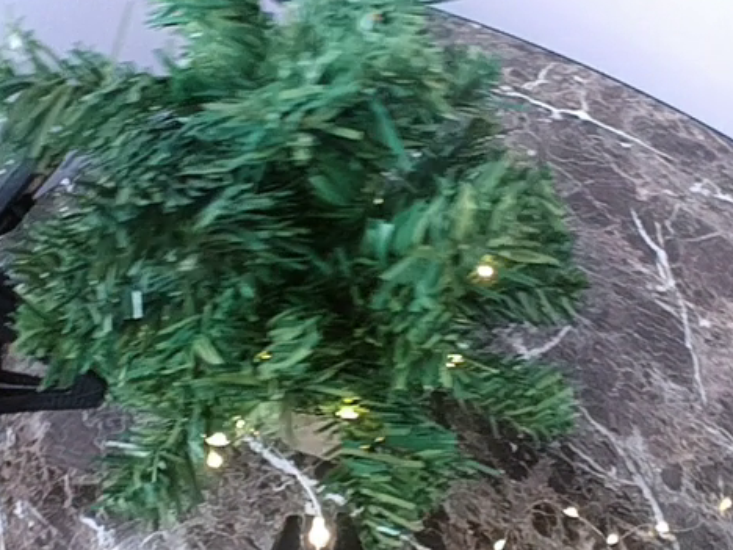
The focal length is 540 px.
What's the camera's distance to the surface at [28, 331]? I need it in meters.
Roughly 0.166 m.

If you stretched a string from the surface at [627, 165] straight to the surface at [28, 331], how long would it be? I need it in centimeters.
Roughly 45.7 cm.

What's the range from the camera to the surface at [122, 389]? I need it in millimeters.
Roughly 161 mm.

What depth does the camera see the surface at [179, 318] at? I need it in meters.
Roughly 0.152 m.

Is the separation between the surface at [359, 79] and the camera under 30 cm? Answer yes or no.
Yes.

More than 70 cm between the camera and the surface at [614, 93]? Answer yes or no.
No.

